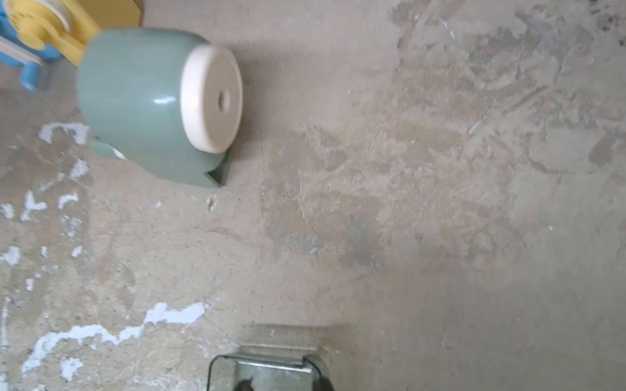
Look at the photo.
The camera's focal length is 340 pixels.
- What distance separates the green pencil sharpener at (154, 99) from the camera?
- roughly 14.6cm
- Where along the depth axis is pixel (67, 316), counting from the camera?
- roughly 20.3cm
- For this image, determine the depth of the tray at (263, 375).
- roughly 18.1cm
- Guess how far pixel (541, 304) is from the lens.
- roughly 17.8cm
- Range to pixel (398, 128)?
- roughly 21.5cm
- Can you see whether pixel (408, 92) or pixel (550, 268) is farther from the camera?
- pixel (408, 92)
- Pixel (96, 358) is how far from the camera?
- roughly 19.3cm
